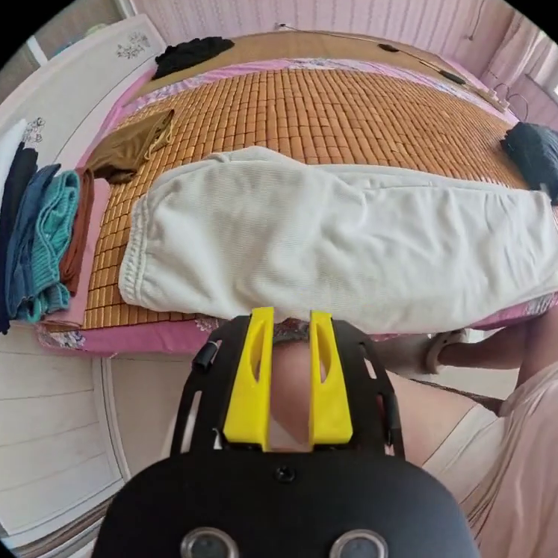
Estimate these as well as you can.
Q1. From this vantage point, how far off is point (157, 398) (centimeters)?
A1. 74.5

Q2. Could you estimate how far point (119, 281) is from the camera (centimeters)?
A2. 28.6

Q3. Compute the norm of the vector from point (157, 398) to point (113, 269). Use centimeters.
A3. 71.0

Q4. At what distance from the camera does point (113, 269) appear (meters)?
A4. 0.337

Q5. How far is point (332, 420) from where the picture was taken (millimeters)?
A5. 58

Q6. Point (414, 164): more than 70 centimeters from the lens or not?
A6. no

